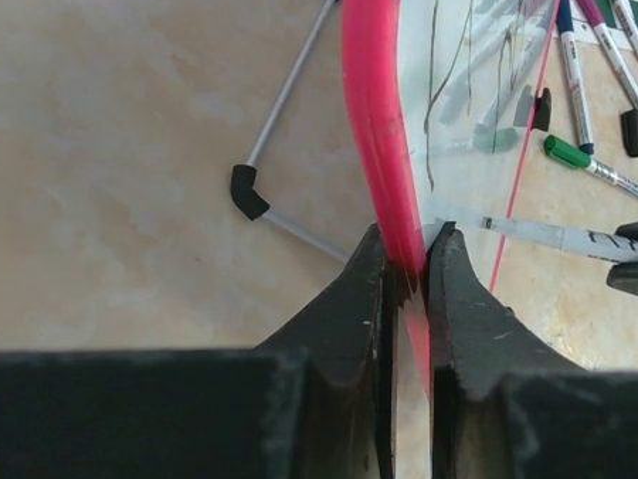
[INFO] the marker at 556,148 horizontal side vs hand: Right
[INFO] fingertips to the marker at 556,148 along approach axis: 0.207 m
